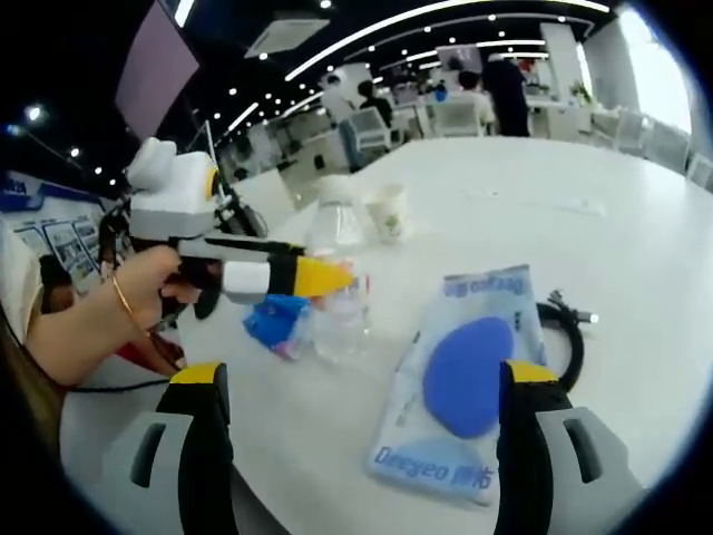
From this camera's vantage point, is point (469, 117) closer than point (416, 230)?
No

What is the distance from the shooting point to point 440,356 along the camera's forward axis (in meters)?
0.19

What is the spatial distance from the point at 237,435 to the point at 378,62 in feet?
17.38

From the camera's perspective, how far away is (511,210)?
34.9cm

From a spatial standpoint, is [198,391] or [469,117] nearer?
[198,391]

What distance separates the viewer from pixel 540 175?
1.365 feet

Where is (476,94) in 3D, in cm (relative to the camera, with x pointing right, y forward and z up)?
(110.0, 163.8, 162.0)

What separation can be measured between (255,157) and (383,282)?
17.315 feet

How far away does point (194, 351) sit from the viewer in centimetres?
32.7

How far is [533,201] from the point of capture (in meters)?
0.35

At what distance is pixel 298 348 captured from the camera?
0.867 feet

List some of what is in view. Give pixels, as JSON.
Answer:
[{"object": "black cable", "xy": [578, 349]}]

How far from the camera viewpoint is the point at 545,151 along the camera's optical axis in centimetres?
52.9

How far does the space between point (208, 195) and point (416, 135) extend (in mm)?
3835

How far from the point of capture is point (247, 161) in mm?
4379

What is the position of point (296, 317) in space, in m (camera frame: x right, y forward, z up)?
(-0.081, 0.283, -0.068)

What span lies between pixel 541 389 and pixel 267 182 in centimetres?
218.7

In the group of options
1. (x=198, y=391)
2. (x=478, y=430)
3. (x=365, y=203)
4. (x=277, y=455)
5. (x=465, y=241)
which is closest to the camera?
(x=198, y=391)
